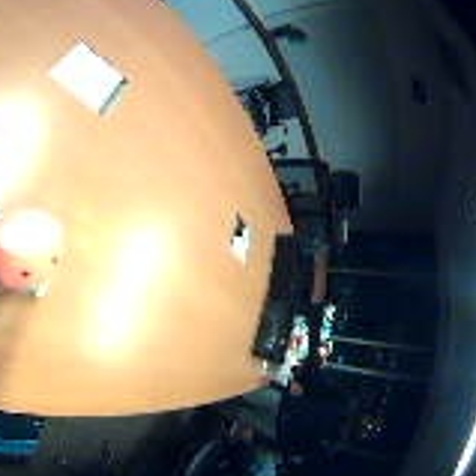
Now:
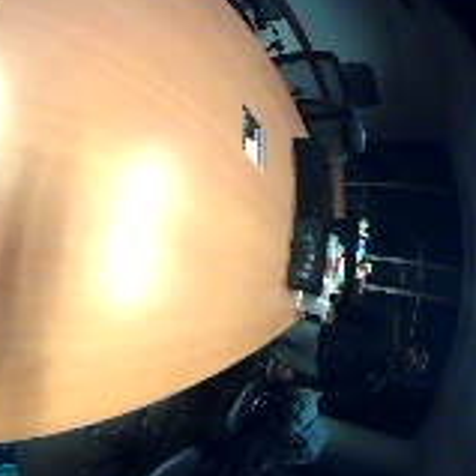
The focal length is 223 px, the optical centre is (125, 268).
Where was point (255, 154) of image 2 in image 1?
[239, 247]
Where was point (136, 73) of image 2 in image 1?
[171, 195]
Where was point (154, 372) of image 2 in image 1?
[144, 388]
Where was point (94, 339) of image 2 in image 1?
[117, 353]
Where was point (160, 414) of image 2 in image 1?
[122, 459]
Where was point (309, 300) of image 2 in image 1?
[272, 368]
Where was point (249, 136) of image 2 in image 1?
[237, 234]
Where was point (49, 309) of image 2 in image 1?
[99, 328]
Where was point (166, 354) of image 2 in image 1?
[154, 377]
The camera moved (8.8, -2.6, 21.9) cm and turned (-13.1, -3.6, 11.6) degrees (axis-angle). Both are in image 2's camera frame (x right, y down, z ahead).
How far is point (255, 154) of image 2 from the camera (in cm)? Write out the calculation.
Same point in image 1: (239, 247)
Lens distortion: too large to triangulate
Depth ≈ 56.3 cm
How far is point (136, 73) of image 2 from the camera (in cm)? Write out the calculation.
Same point in image 1: (171, 195)
Lens distortion: too large to triangulate
Depth ≈ 29.2 cm
